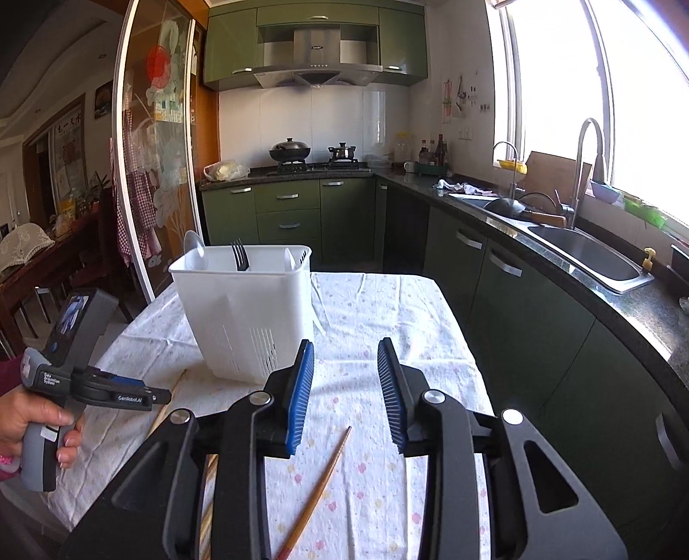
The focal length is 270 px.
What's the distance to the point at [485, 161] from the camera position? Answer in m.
1.32 metres.
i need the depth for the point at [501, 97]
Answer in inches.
41 inches.
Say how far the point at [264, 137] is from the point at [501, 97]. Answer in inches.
74 inches.
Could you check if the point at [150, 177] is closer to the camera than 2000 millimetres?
Yes.
